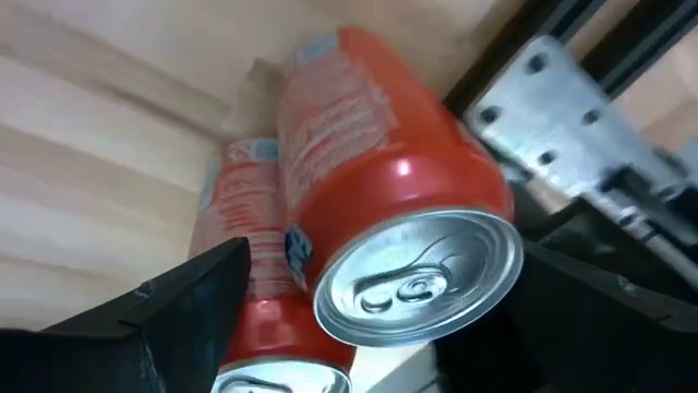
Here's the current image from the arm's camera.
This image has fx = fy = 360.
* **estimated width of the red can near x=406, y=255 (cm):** 5.7
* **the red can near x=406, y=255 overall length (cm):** 11.8
